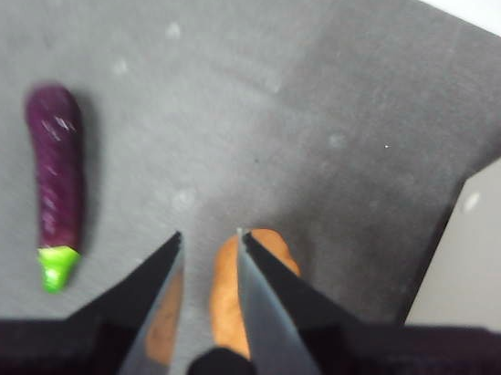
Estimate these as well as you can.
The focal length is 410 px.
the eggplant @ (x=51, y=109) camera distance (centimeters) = 33.0
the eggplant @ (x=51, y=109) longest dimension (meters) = 0.158
